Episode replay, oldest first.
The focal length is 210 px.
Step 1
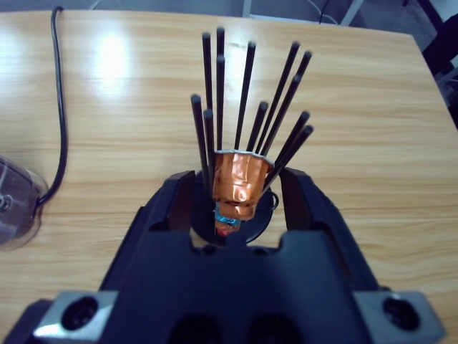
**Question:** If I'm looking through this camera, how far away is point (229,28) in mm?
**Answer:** Point (229,28) is at a depth of 375 mm.

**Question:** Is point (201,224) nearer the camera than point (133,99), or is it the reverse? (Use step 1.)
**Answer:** Of point (201,224) and point (133,99), the one in front from the camera's view is point (201,224).

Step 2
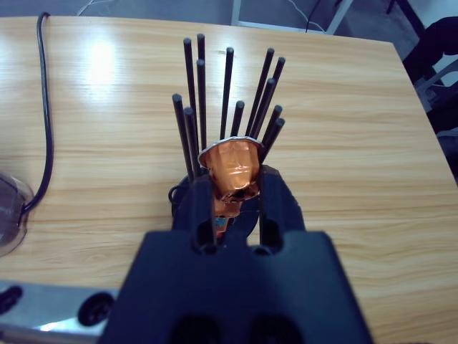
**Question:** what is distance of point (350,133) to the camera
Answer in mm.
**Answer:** Point (350,133) appears at a camera distance of 346 mm.

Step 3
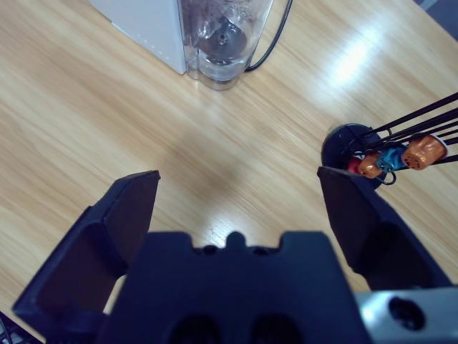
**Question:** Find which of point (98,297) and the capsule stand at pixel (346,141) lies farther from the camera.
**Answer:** Checking point (98,297) against the capsule stand at pixel (346,141), the farther from the camera turns out to be the capsule stand at pixel (346,141).

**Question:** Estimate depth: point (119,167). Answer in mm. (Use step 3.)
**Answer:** The distance between the camera and point (119,167) comes out to 282 mm.

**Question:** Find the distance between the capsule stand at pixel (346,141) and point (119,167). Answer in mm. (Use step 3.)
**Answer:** A string stretched from the capsule stand at pixel (346,141) to point (119,167) would measure 330 mm.

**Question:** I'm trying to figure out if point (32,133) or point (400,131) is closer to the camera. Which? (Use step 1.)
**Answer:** Of the two, point (32,133) and point (400,131), the one nearest the camera is point (32,133).

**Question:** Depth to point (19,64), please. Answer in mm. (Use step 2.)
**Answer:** The range from the camera to point (19,64) is 316 mm.

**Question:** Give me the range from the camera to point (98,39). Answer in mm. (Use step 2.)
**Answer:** The distance between the camera and point (98,39) comes out to 350 mm.

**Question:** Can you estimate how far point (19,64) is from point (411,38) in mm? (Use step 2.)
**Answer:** In the real scene, point (411,38) and point (19,64) are separated by 2335 mm, point to point.

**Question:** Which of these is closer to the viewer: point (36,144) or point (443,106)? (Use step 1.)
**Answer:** Between point (443,106) and point (36,144), the nearer to the camera turns out to be point (36,144).

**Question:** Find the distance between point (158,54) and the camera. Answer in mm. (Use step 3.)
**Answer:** The z-distance from the camera to point (158,54) is 294 mm.

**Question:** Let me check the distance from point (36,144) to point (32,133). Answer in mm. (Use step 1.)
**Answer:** The straight-line distance between point (36,144) and point (32,133) is 20 mm.

